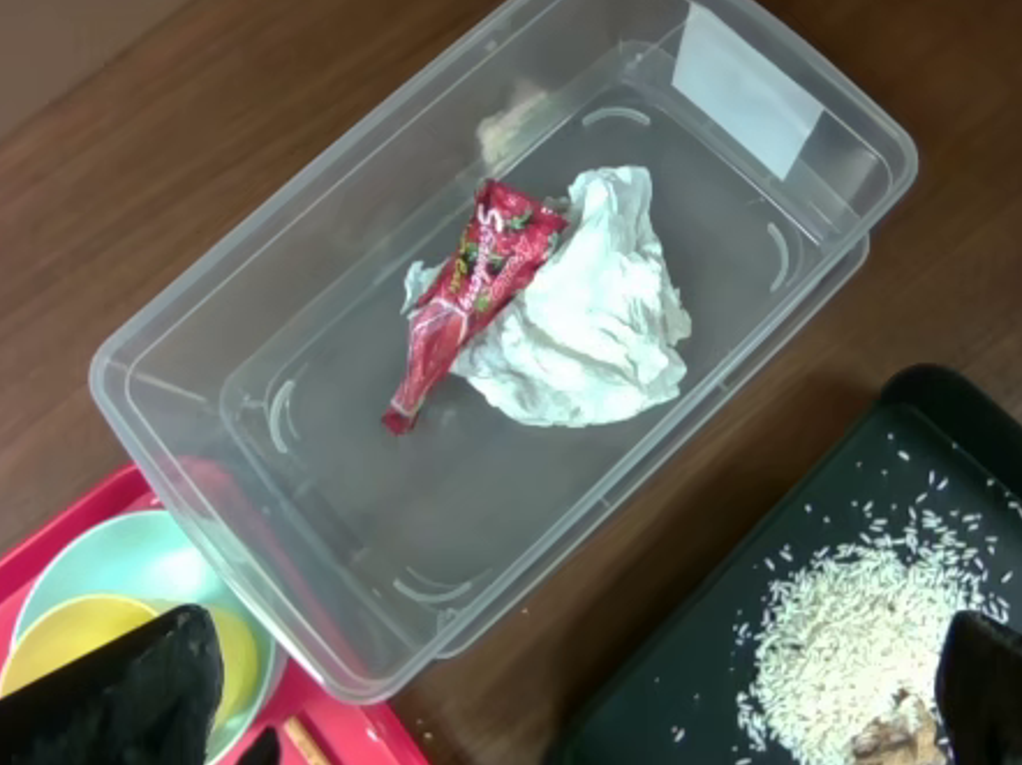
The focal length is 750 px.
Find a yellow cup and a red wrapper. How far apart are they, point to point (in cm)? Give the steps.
Yellow cup: pixel (93, 618), depth ≈ 32.7 cm
Red wrapper: pixel (509, 236), depth ≈ 37.9 cm
Offset in the image plane ≈ 25.1 cm
Depth offset = 37.9 − 32.7 = 5.2 cm
Distance = √(offset in the image plane² + depth offset²) = √(25.1² + 5.2²) = 25.6 cm
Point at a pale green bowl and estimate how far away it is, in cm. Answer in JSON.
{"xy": [135, 558], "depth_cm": 35.7}
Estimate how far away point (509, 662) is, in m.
0.366
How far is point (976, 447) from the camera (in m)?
0.374
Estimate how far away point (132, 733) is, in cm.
7.8
